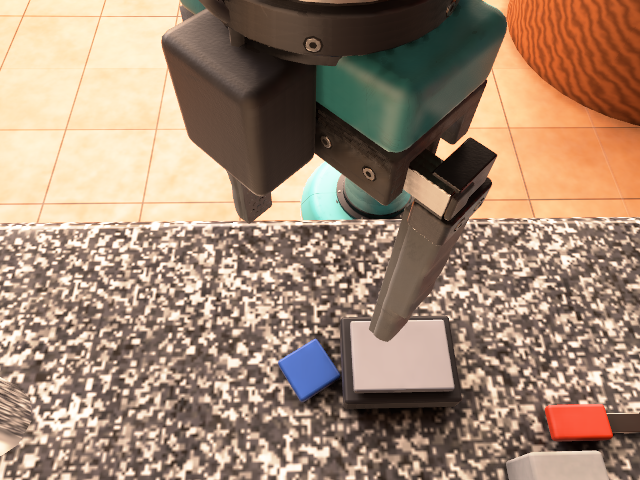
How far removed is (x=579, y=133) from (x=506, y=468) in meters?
1.765

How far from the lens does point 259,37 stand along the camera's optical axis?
0.103 m

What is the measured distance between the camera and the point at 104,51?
200.9 centimetres

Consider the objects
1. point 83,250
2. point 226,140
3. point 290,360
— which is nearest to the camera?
point 226,140

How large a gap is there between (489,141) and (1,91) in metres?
1.818

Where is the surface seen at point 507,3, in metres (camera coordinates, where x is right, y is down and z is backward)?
(0.829, -1.045, -2.223)

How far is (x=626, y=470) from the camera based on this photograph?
37.9 centimetres

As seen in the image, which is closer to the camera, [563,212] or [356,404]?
[356,404]

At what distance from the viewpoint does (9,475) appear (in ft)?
1.208

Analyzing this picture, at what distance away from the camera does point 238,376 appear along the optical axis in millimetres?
408

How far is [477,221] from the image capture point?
49.1 centimetres

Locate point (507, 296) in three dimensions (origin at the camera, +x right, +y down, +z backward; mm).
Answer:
(168, 51, -450)

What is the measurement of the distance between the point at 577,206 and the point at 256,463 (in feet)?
5.277

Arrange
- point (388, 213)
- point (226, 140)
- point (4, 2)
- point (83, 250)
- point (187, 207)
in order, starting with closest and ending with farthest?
point (226, 140)
point (83, 250)
point (388, 213)
point (187, 207)
point (4, 2)

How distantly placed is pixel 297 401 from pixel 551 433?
7.71 inches

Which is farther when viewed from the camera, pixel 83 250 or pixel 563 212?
pixel 563 212

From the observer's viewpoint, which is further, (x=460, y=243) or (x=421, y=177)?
(x=460, y=243)

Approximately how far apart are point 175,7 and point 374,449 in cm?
222.1

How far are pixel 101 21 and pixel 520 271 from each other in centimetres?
218.6

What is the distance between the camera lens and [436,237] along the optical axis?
5.44 inches

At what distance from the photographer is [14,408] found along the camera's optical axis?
1.029 feet

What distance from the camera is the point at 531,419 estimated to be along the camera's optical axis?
1.300 feet

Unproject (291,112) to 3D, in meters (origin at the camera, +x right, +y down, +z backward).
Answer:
(-0.007, -0.030, -0.116)
